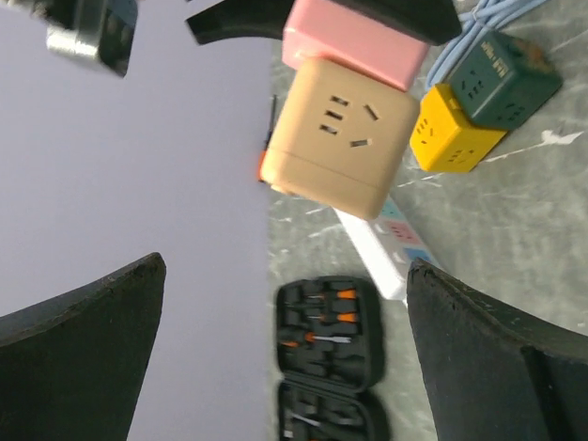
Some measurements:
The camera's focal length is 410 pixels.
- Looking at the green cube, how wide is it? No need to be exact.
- 0.08 m
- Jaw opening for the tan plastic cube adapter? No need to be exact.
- 0.06 m
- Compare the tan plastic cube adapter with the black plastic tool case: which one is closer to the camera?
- the tan plastic cube adapter
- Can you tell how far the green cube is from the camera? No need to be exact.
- 0.32 m
